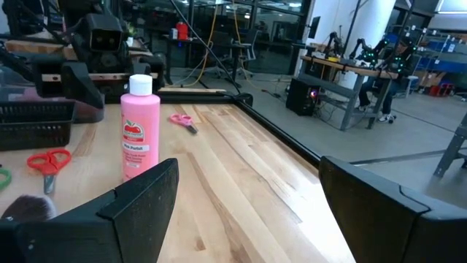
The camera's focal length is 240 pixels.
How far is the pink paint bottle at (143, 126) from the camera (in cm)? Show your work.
Physical span ≈ 4.5 cm
Endpoints: (122, 128), (158, 126)
Apparent span = √((158 − 122)² + (128 − 126)²) = 36 px
Distance from the camera = focal length × physical span / apparent span = 240 × 4.5 / 36 = 30.0 cm
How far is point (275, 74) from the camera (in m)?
5.135
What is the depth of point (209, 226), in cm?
30.5
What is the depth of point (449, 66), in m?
4.599
